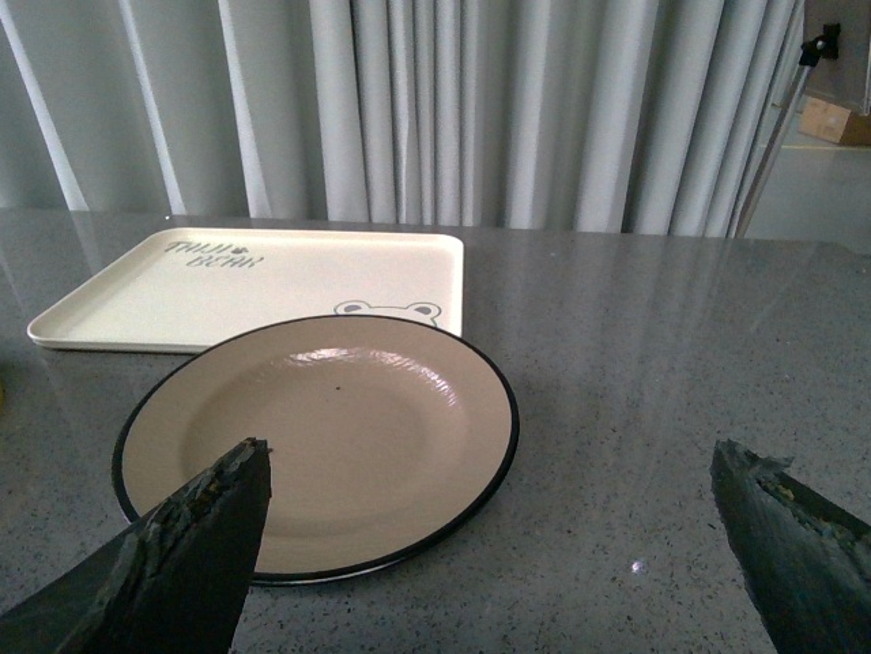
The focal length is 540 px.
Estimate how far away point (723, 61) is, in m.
0.58
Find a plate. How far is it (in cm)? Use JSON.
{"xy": [385, 418], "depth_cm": 34.2}
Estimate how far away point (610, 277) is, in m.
0.59
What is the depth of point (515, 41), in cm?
60.7
